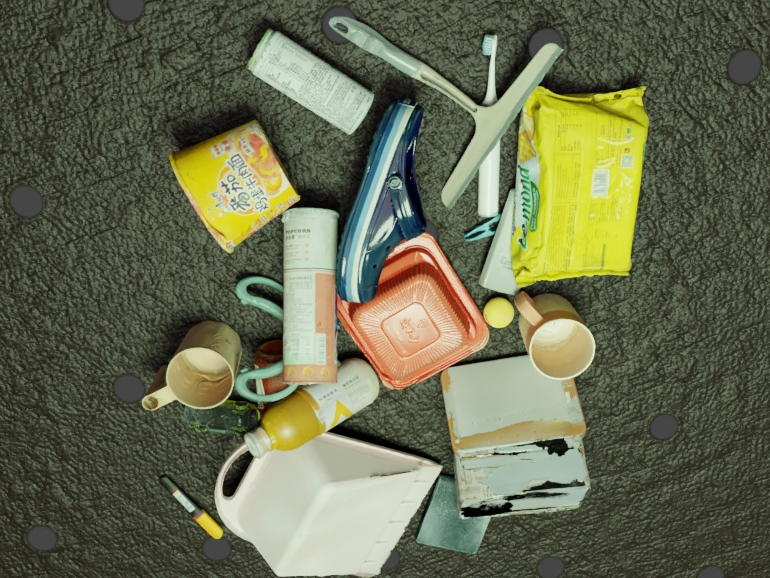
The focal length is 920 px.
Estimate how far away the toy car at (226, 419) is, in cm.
125.4
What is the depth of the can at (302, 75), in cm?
108.8
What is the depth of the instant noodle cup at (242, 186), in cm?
109.5
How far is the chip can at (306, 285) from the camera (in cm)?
113.4
